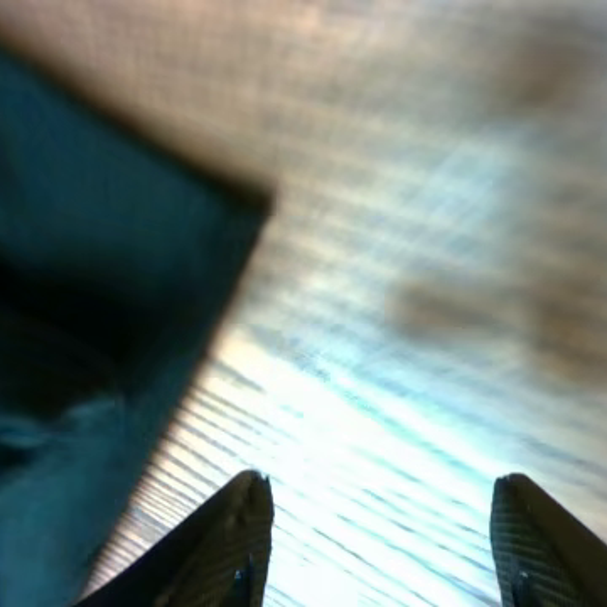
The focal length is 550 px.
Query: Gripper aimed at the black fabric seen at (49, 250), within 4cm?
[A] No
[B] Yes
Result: [A] No
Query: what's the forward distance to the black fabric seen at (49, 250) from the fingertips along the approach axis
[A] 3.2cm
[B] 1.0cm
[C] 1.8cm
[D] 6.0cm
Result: [D] 6.0cm
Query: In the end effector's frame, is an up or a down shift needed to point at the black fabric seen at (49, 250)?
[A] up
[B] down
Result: [A] up
